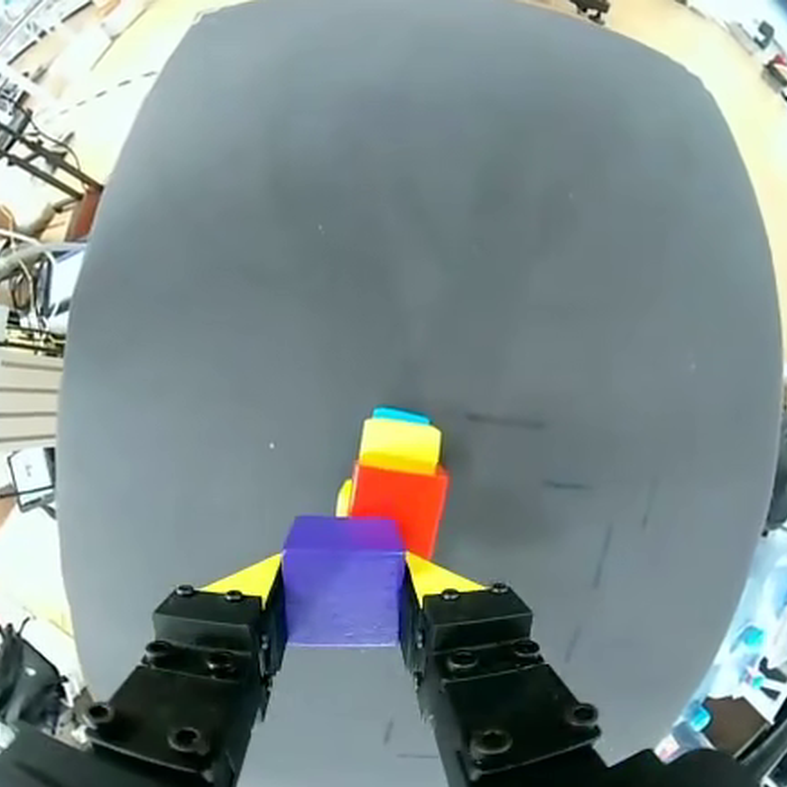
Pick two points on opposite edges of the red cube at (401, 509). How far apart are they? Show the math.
Actual span ~ 2.9 cm
Endpoints: (352, 503), (441, 514)
Span in the image = sqrt((441 - 352)**2 + (514 - 503)**2) = 90 px
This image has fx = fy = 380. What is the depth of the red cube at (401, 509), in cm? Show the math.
Distance from the camera = focal length * actual span / span in the image = 380 * 2.9 / 90 = 12.2 cm
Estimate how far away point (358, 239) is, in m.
0.23
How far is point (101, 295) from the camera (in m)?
0.26
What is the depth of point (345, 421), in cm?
23.9
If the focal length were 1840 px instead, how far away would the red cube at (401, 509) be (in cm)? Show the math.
Distance from the camera = focal length * actual span / span in the image = 1840 * 2.9 / 90 = 59.3 cm
